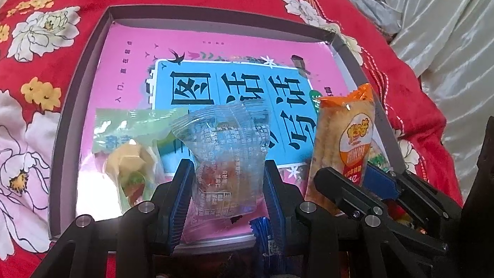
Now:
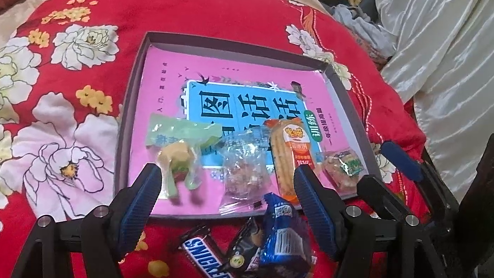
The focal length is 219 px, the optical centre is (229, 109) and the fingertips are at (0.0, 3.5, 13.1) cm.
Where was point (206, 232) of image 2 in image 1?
[171, 269]
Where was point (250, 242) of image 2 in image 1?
out of view
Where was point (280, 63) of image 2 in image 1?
[276, 33]
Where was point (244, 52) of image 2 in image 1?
[231, 21]
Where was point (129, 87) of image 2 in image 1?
[77, 74]
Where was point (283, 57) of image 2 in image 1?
[280, 26]
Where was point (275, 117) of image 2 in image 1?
[271, 100]
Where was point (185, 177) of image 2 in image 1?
[143, 191]
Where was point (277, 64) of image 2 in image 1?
[273, 34]
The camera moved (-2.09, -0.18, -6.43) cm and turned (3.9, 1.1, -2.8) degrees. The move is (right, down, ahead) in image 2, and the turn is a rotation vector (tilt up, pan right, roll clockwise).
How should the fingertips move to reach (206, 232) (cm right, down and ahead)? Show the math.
Match in image 1: (171, 269)
Lens distortion: too large to triangulate
Depth by eye ≈ 15.5 cm
Right of the camera ≈ -1.9 cm
Down from the camera ≈ 9.9 cm
Offset = (right, down, depth) − fingertips = (-1.9, 9.9, 15.5) − (0.0, 3.5, 13.1) = (-1.9, 6.4, 2.4) cm
If I closed now, would that point be between the fingertips? no
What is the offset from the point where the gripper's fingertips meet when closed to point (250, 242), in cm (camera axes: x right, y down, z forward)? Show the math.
Match in image 1: out of view, so can't triangulate
Depth by eye ≈ 14.7 cm
Right of the camera ≈ 1.6 cm
Down from the camera ≈ 10.3 cm
Offset = (right, down, depth) − fingertips = (1.6, 10.3, 14.7) − (0.0, 3.5, 13.1) = (1.6, 6.8, 1.6) cm
If I closed now, would that point be between the fingertips? no
